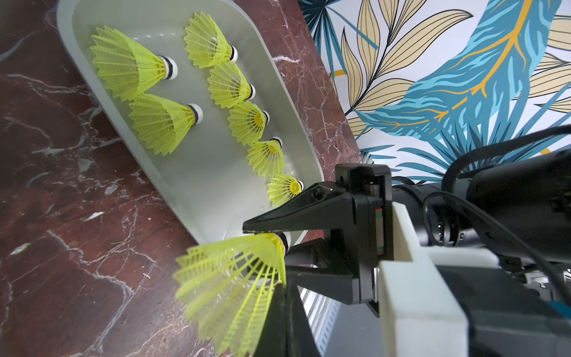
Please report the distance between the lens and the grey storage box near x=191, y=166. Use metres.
Approximately 0.276 metres
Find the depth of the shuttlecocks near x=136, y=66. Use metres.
Approximately 0.204 metres
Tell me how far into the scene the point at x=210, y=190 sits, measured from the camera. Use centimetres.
Approximately 28.9 centimetres
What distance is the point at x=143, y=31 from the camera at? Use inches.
Approximately 10.0 inches
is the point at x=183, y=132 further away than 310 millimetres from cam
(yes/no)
No
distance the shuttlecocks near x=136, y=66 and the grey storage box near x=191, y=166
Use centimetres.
Approximately 11.9 centimetres
